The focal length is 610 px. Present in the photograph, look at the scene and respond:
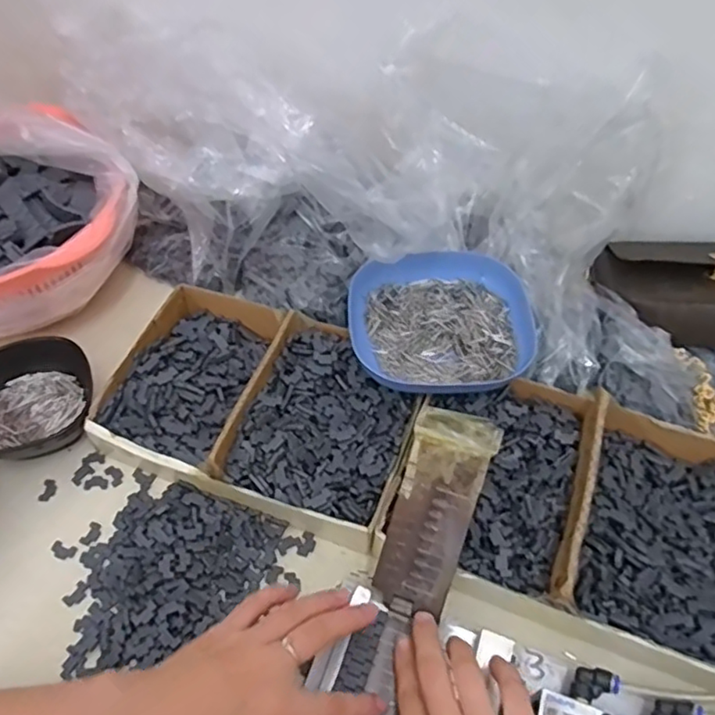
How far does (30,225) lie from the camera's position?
0.514m

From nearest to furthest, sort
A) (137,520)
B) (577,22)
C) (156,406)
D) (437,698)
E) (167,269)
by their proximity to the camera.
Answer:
(437,698)
(137,520)
(156,406)
(167,269)
(577,22)

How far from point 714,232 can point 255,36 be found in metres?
0.504

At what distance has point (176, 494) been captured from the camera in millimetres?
462

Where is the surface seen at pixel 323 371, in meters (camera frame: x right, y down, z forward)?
(-0.029, 0.012, 0.503)

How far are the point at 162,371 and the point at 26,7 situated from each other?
0.375m

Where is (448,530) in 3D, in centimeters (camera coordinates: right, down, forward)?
(5.8, 11.3, 39.8)

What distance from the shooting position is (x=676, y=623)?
397 mm

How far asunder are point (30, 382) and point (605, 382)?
48.2cm

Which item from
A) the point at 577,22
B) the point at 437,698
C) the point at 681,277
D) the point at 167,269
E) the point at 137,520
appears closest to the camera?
the point at 437,698

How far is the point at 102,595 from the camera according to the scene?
0.411 metres

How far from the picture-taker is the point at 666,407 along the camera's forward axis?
19.68 inches

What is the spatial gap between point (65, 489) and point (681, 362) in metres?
0.495

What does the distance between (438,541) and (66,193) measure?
1.437 feet

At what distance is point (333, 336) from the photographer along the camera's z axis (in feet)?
1.710

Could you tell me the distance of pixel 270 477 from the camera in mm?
433

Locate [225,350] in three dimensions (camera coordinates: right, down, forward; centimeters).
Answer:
(-11.7, -0.6, 53.1)

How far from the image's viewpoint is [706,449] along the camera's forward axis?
0.471 m

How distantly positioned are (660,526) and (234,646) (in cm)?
30.2

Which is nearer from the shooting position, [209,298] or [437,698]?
[437,698]

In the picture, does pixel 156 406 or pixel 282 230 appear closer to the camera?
pixel 156 406

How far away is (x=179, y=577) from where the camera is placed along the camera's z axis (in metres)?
0.414

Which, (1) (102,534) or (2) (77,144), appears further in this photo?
(2) (77,144)
